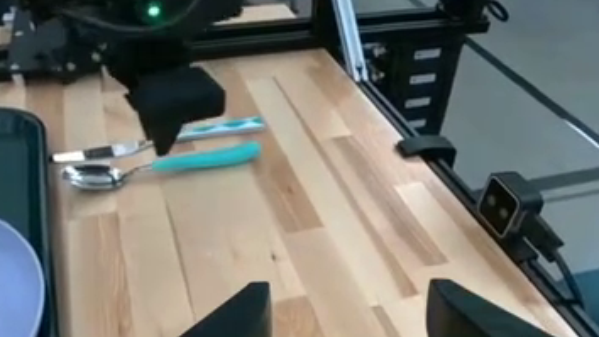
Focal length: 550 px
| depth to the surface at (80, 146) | 59 centimetres |
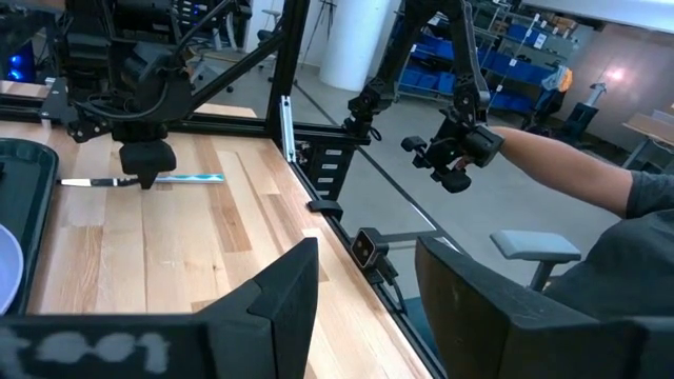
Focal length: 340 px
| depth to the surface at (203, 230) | 48 centimetres |
